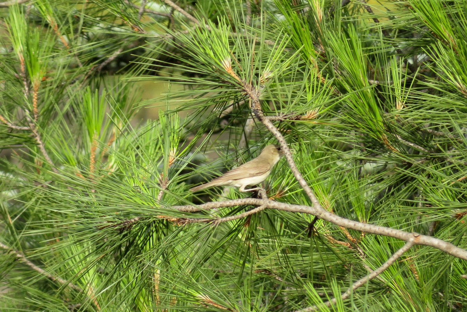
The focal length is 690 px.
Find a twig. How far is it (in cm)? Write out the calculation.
Position in the image: (281, 142)
Edge pixels: (243, 82), (322, 210)
Apparent size = sqrt((322 - 243)^2 + (210 - 82)^2) = 150 px
True size ≈ 16.7 cm
Distance from the camera = focal length * true size / apparent size = 690 * 16.7 / 150 = 76.8 cm
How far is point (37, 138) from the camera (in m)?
1.072
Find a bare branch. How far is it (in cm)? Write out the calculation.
Position in the image: (222, 218)
Edge pixels: (180, 223), (265, 208)
Apparent size = sqrt((265 - 180)^2 + (223 - 208)^2) = 86 px
True size ≈ 9.5 cm
Distance from the camera = focal length * true size / apparent size = 690 * 9.5 / 86 = 76.2 cm
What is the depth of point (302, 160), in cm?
89.4
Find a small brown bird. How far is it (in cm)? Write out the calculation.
Position in the image: (248, 171)
Edge pixels: (191, 190), (283, 153)
Apparent size = sqrt((283 - 191)^2 + (190 - 153)^2) = 99 px
True size ≈ 15.0 cm
Distance from the camera = focal length * true size / apparent size = 690 * 15.0 / 99 = 104.5 cm
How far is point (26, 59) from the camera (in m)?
1.044
